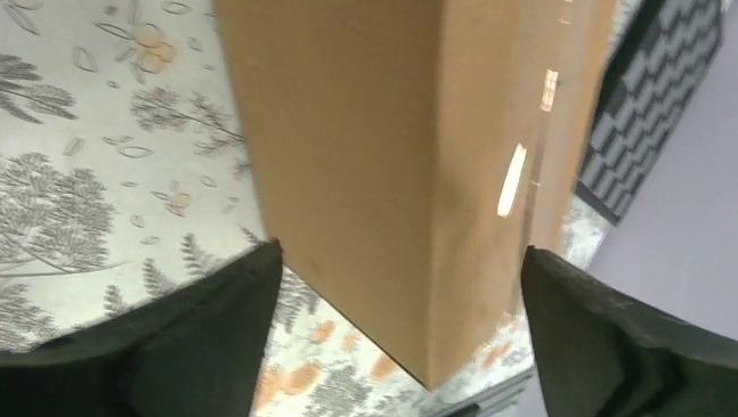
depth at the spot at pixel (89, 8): 16.7 centimetres
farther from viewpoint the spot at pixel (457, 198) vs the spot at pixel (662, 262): the spot at pixel (662, 262)
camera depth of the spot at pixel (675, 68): 57.4 centimetres
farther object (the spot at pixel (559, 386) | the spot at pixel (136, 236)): the spot at pixel (136, 236)
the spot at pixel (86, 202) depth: 19.7 centimetres
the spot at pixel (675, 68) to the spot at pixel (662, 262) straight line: 31.9 centimetres
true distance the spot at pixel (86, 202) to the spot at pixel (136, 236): 2.7 centimetres
